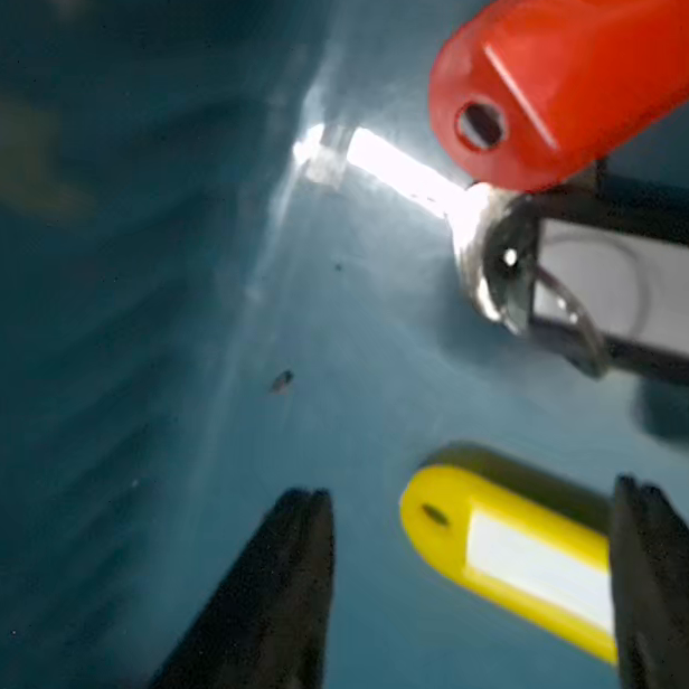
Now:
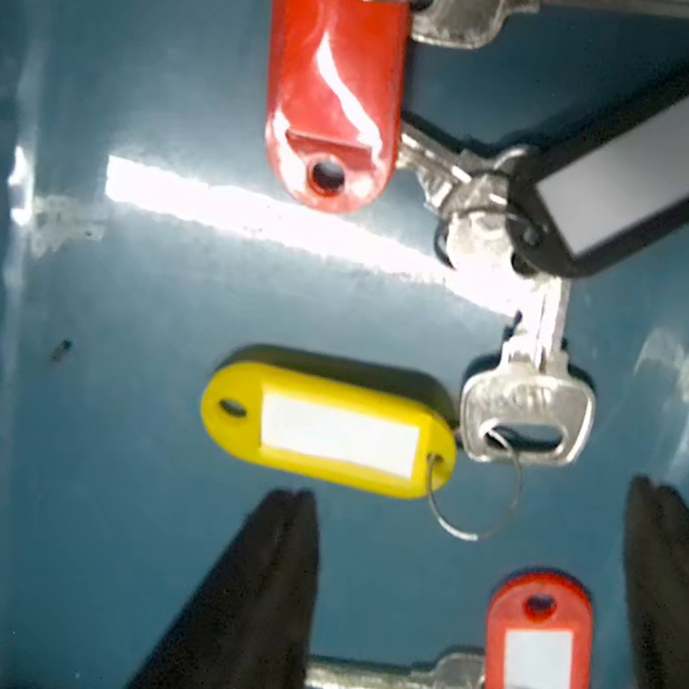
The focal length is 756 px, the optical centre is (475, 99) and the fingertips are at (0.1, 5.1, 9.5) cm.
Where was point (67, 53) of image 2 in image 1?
[363, 63]
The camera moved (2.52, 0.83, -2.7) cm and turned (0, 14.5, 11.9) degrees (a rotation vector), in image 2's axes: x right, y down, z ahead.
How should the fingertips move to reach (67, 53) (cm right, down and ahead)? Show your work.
Same point in image 1: (363, 63)
Lens distortion: small
With the camera's turn undone = (363, 63) rotated by (0, -14.5, -11.9) degrees = (151, 107)
Parallax in x = 151 - 67 = 84 px
Pixels from centre = 151 - 475 = -324 px
Depth = (focal length * move right - pixels from centre * move ahead) / parallax = (756 * 2.52 - (-324) * (-2.7)) / 84 = (1905.12 - 874.8) / 84 = 1030.32 / 84 = 12.3 cm
Right of the camera = (x - centre x) * depth / focal length = (67 - 475) * 12.3 / 756 = -6.6 cm
Down from the camera = (y - centre y) * depth / focal length = (53 - 99) * 12.3 / 756 = -0.7 cm
From the fingertips = (right, down, depth) - fingertips = (-6.6, -0.7, 12.3) - (0.1, 5.1, 9.5) = (-6.7, -5.8, 2.8) cm
Would closing now pinch that exact spot? no
